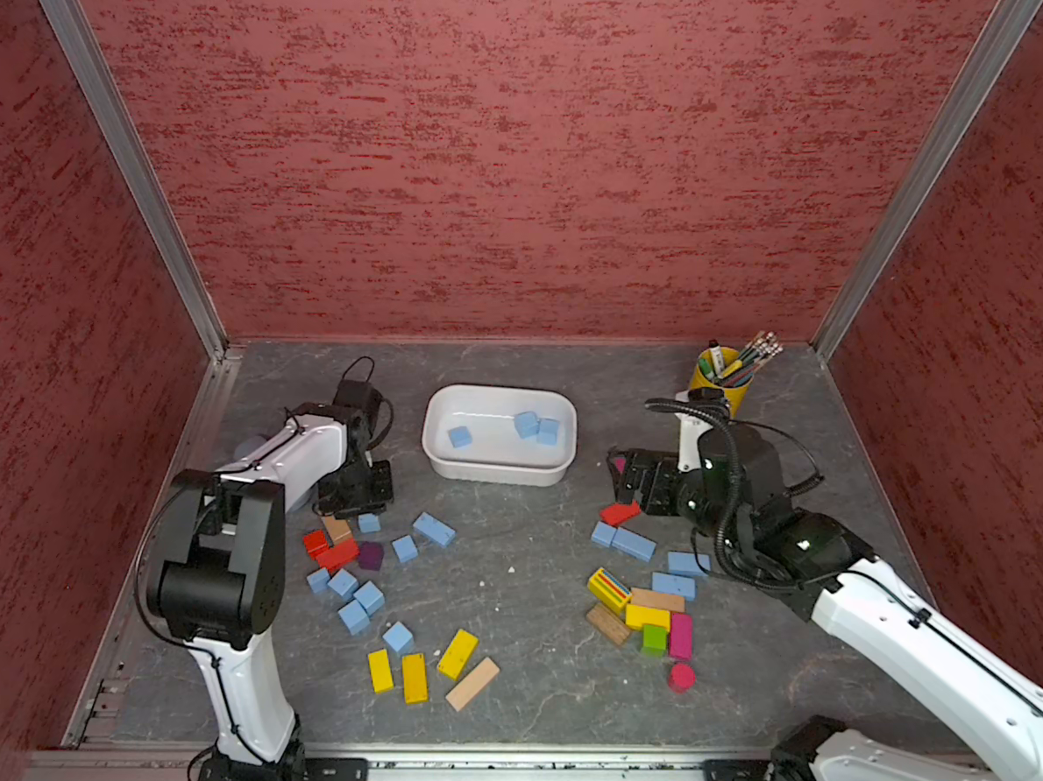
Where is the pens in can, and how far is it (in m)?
(736, 370), 1.017 m
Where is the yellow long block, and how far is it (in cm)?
(457, 657), 85.0 cm
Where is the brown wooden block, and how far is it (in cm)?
(599, 615), 88.6 cm
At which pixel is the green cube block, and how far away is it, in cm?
(654, 643), 84.6 cm
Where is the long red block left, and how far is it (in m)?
(315, 544), 0.934 m
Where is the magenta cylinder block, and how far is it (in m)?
(681, 678), 0.828 m
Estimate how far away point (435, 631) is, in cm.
88.4
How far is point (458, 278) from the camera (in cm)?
113.2
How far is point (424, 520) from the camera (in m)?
0.980
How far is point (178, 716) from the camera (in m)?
0.814
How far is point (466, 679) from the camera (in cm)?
82.8
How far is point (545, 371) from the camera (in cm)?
119.7
